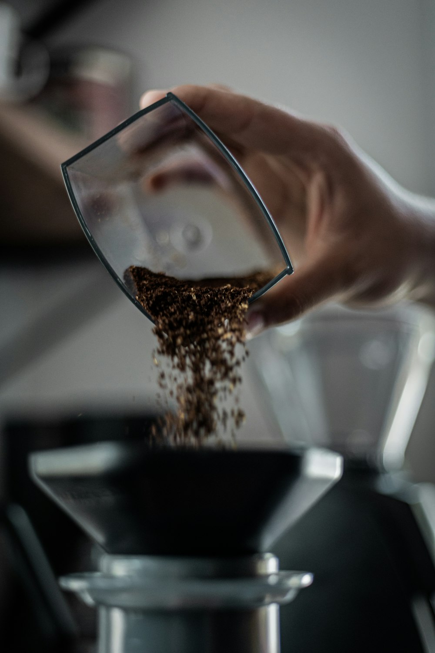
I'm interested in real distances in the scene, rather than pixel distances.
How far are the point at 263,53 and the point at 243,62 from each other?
0.04 metres

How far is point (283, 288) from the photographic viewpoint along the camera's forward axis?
0.45 metres

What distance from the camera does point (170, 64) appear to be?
130 centimetres

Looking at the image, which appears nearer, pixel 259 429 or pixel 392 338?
pixel 392 338

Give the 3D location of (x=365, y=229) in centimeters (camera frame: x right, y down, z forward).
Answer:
(10, -7, 48)

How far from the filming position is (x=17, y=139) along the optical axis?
0.71 metres

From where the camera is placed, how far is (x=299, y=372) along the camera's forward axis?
0.84m

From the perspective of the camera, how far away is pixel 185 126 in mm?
388

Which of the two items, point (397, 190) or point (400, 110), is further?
point (400, 110)

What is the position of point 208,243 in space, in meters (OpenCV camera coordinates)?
(-0.01, -0.06, 0.51)

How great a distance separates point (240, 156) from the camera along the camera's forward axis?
1.69 feet

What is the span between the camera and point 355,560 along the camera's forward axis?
0.45m

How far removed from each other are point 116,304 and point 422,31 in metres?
0.72

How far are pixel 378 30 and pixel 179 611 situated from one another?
1126 millimetres

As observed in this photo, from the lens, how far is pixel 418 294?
611 mm

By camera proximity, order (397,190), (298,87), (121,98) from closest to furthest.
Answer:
1. (397,190)
2. (121,98)
3. (298,87)

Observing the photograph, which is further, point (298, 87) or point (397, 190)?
point (298, 87)

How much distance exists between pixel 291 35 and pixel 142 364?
2.10 ft

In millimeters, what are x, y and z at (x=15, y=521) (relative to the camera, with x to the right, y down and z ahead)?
(-199, 193, 692)

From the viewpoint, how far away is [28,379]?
50.6 inches

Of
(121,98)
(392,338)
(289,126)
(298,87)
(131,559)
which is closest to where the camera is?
(131,559)

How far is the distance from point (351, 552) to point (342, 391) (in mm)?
371

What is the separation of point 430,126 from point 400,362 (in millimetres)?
571
